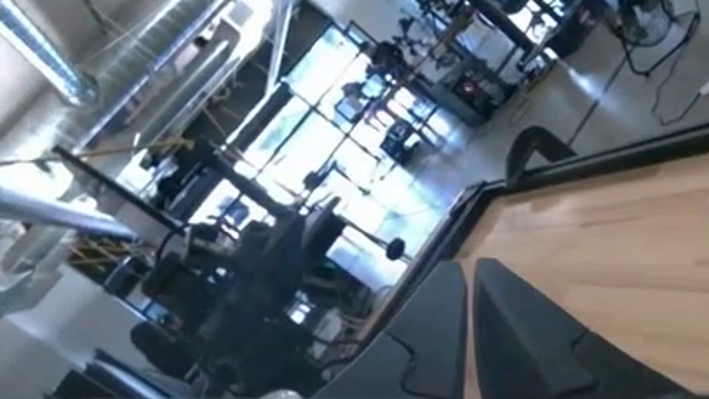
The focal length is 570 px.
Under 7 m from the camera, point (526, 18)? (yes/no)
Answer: Yes.
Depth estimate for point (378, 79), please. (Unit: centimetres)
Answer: ~470.8 cm.
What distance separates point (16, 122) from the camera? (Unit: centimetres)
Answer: ~409.3 cm.
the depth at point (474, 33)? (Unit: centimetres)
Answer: ~440.9 cm.
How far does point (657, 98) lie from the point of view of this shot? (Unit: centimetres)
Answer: ~264.7 cm.
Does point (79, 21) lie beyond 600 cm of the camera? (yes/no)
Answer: No.
